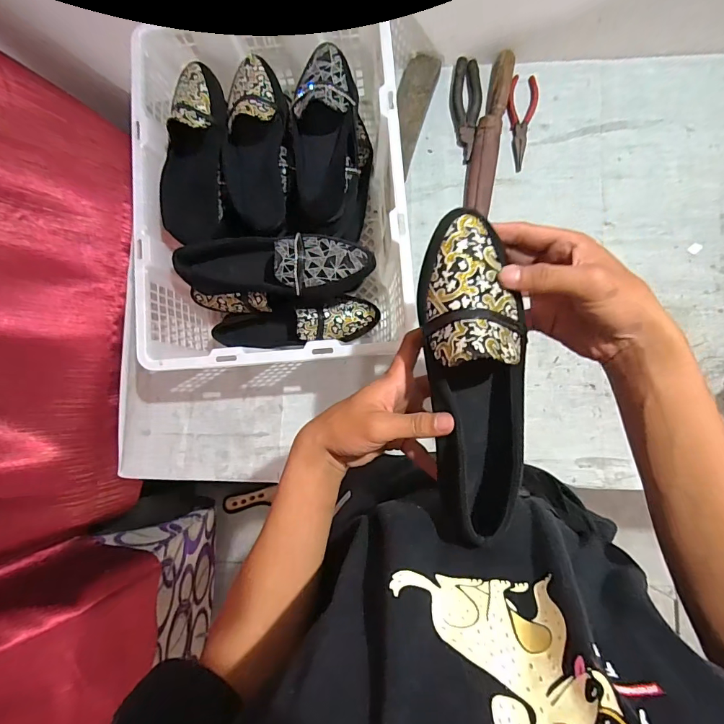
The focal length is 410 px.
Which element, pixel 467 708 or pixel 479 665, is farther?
pixel 479 665

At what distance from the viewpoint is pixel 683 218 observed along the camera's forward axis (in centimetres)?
63.4

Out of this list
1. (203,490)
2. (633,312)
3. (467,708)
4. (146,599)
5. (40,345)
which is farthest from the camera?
(203,490)

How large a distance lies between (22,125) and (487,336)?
2.321ft

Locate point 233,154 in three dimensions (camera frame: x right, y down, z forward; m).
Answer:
(-0.173, -0.278, 0.554)

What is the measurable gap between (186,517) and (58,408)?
0.527m

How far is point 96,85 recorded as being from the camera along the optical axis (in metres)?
0.726

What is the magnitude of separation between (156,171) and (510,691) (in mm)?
638

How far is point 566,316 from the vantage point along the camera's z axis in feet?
1.142

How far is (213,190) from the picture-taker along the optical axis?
56.0 cm

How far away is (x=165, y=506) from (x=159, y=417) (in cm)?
56.5

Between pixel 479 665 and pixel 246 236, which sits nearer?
pixel 479 665

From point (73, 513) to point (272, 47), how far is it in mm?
794

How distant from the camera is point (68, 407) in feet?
2.113

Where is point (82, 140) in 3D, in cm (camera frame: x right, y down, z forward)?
(-44.0, -34.8, 65.0)

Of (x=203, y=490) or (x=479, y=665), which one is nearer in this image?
(x=479, y=665)

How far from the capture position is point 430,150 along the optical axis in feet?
2.213

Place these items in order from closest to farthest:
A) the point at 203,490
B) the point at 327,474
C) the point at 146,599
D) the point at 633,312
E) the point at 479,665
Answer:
the point at 479,665 < the point at 633,312 < the point at 327,474 < the point at 146,599 < the point at 203,490

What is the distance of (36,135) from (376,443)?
0.674 m

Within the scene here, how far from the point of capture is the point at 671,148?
0.642m

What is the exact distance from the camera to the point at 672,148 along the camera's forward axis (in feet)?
2.105

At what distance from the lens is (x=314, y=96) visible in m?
0.510

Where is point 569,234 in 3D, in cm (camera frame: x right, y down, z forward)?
(16.4, -10.1, 32.6)
